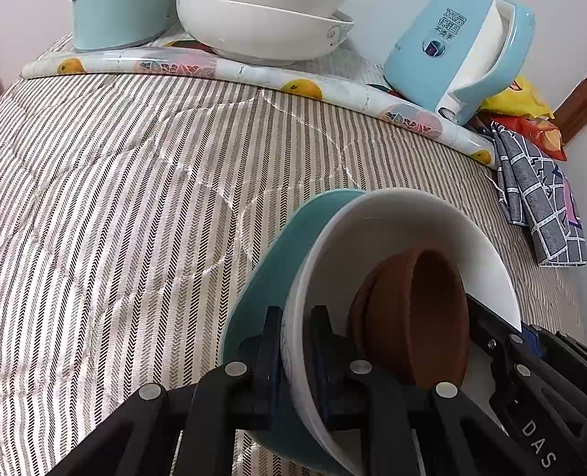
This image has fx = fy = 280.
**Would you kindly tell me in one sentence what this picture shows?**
The picture shows a black gripper at a tilted white bowl with a brown cup-like item inside, above a teal dish on a striped cloth.

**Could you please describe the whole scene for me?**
A black gripper is at a white bowl that is tilted on its side with a brown cup-like item inside it, and a teal dish lies behind and beneath the bowl. They are on a striped, quilted cloth. Towards the back are more bowls, a light blue jug, some yellow and red packets and a folded checked cloth.

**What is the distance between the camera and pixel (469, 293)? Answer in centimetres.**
12.9 cm, roughly.

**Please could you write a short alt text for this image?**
Black gripper at a tilted white bowl holding a brown cup-like item.

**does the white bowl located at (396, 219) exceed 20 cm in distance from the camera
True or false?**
false

